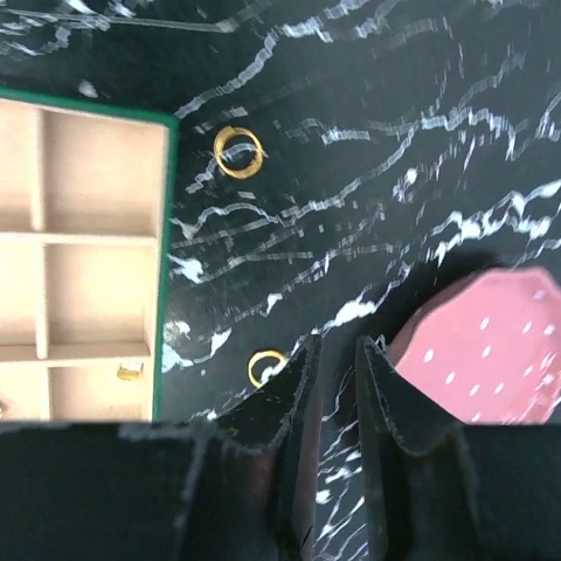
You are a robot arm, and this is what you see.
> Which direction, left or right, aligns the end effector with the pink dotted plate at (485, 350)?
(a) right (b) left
a
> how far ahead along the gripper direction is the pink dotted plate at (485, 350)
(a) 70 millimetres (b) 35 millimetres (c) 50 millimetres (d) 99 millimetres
d
